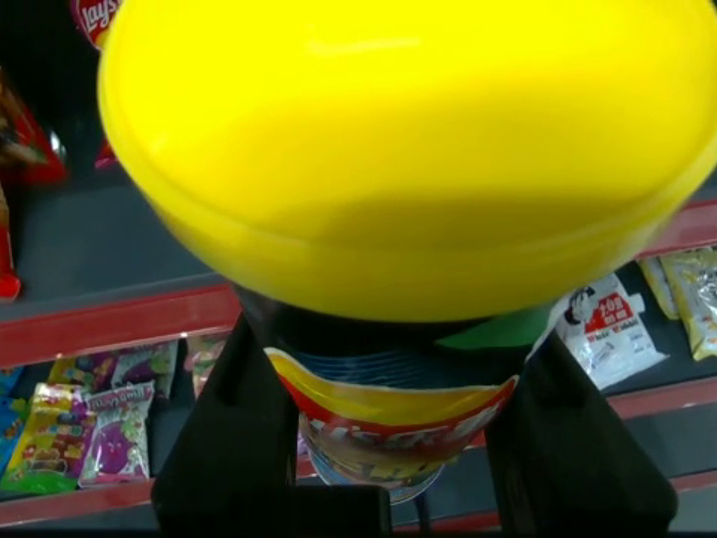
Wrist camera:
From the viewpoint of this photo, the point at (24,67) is 20.0 in away.
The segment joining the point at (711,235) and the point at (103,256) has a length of 19.3 in.
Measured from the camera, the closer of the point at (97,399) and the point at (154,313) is the point at (154,313).
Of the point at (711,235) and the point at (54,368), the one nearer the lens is the point at (711,235).
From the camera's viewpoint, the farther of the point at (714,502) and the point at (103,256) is the point at (714,502).
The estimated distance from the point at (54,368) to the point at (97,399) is 5.0 in.
